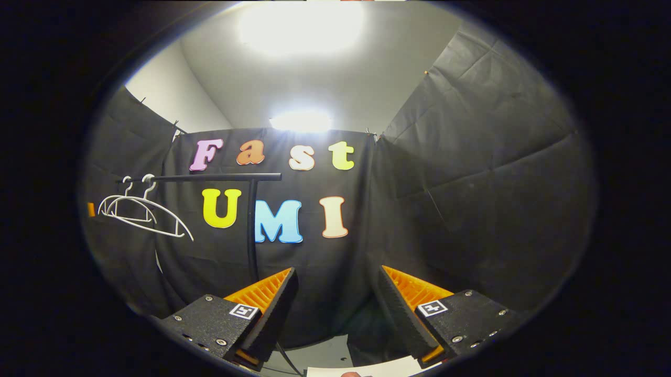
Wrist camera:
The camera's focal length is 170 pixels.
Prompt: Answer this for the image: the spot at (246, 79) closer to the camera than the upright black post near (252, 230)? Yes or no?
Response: No.

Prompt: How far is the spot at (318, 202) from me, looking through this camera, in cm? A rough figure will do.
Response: 110 cm.

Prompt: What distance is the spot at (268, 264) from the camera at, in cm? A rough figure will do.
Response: 91 cm.

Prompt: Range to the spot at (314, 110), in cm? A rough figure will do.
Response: 259 cm.

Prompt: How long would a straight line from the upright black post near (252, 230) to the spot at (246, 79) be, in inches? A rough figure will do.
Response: 103 in.

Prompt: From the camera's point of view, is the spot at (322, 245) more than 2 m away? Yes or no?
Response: No.

